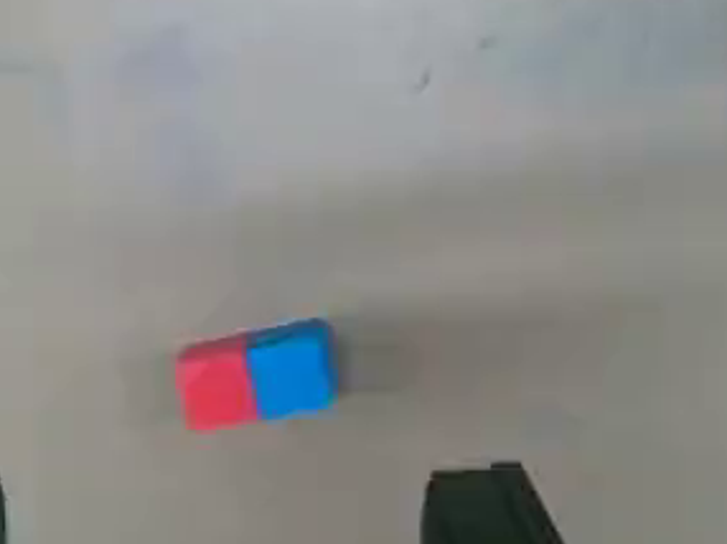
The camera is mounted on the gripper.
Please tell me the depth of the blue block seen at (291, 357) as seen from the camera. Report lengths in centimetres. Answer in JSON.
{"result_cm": 46.8}
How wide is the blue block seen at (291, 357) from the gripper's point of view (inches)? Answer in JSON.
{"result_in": 1.5}
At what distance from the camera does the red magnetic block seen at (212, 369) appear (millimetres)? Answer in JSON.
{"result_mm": 472}
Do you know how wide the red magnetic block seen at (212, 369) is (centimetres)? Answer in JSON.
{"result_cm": 3.6}
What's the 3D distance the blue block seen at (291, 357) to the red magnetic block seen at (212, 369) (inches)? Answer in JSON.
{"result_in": 1.5}
